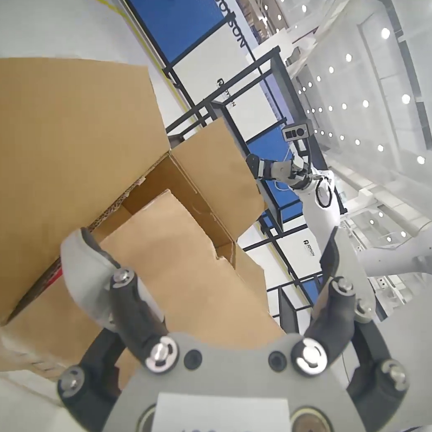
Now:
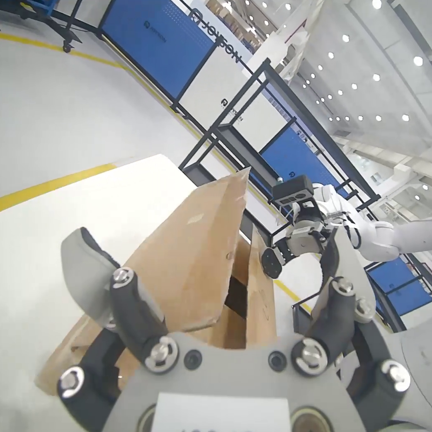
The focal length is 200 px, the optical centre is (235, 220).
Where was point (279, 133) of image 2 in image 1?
[267, 129]
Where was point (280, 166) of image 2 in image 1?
hidden
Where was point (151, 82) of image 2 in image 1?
[147, 38]
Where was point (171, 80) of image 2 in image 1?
[169, 43]
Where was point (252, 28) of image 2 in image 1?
[264, 18]
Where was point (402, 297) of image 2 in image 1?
hidden
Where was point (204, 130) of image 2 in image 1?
[192, 104]
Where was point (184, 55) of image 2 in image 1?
[189, 21]
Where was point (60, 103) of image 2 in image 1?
[41, 31]
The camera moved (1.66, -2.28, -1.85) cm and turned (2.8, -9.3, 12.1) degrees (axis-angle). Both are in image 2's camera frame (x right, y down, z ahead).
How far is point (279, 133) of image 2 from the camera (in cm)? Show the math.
Same point in image 1: (267, 129)
Lens distortion: small
With the camera's turn undone = (267, 129) rotated by (-2.8, 9.3, -12.1) degrees = (281, 130)
Parallax in y = 130 − 133 = -3 px, too small to triangulate
Depth ≈ 274.1 cm
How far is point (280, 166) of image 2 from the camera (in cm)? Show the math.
Same point in image 1: hidden, so can't triangulate
Depth ≈ 294.5 cm
